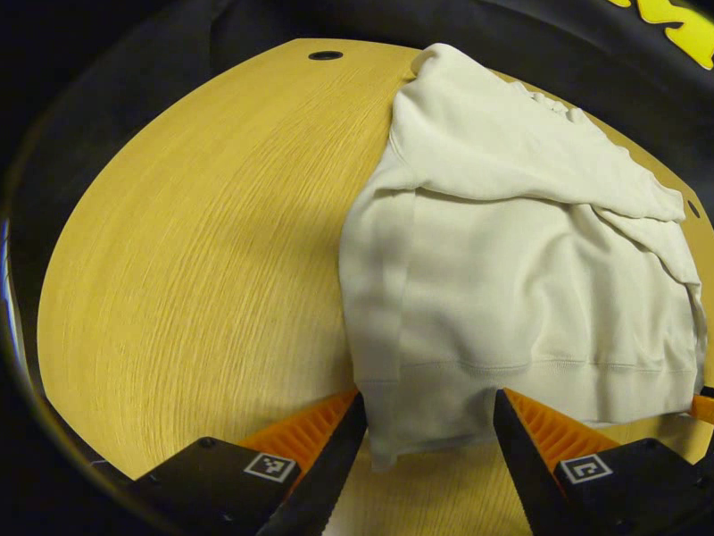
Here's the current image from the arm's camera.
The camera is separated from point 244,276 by 0.169 m.
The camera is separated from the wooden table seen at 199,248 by 0.177 m.
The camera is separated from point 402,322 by 0.153 m.
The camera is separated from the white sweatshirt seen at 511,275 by 0.161 m.
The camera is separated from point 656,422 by 0.109 m.
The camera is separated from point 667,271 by 0.169 m.
